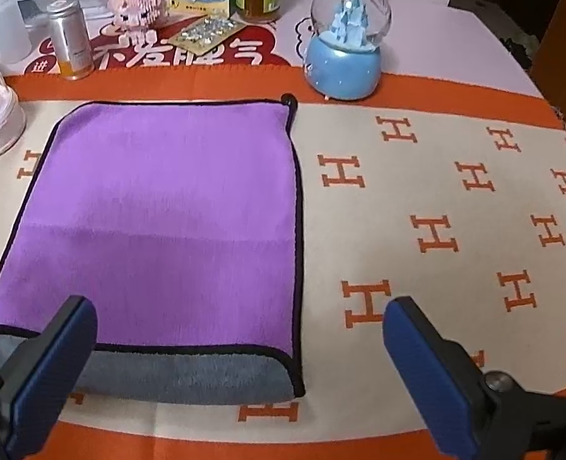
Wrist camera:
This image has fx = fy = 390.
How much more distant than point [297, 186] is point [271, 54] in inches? Around 5.2 inches, I think.
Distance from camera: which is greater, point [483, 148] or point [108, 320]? Point [483, 148], I'd say.
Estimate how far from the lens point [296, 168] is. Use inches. 15.7 inches from the camera.
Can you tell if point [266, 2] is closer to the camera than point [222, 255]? no
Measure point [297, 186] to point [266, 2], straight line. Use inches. Around 13.4 inches.
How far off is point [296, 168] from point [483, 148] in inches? 10.4 inches
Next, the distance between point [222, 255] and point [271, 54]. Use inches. Roughly 13.0 inches.
